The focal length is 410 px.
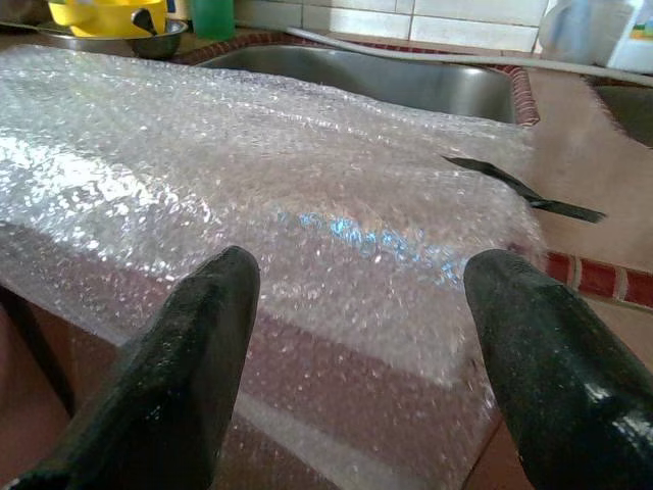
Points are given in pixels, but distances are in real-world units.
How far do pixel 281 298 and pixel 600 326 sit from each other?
173 millimetres

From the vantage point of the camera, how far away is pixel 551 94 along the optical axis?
1.519 feet

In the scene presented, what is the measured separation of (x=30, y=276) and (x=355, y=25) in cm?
62.2

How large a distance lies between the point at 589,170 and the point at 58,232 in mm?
363

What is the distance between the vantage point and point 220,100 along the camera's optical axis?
30.3 centimetres

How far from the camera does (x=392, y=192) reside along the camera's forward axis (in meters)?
0.211

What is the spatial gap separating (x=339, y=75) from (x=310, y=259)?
0.546m

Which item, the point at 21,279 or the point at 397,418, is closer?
the point at 397,418

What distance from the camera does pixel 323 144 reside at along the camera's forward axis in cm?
25.1

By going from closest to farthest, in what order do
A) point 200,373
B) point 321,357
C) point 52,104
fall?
point 200,373 → point 321,357 → point 52,104

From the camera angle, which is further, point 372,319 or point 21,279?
point 21,279

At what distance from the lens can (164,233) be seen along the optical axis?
0.236m

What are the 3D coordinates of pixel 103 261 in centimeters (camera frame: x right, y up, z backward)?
(-14.4, -1.5, -26.9)

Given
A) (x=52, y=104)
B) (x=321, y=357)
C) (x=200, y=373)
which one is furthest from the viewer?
(x=52, y=104)

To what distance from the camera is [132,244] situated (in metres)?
0.250

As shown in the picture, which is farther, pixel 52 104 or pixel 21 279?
pixel 21 279

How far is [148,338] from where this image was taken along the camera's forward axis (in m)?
0.065

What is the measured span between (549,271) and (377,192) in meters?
0.091

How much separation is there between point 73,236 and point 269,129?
14.5 cm

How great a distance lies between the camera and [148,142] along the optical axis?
25.0 centimetres

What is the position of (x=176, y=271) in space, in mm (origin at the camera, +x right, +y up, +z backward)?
(-88, -19, -246)

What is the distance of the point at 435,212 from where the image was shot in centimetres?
19.9

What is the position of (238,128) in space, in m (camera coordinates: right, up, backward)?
(-0.055, 0.072, -0.265)
